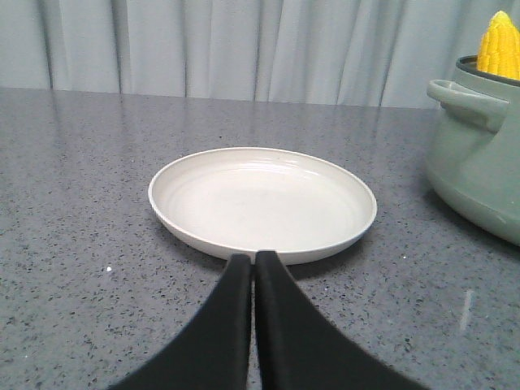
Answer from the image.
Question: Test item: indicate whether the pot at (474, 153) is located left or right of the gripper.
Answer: right

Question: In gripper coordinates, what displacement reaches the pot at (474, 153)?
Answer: 7.4 inches right, 1.3 inches down, 8.4 inches forward

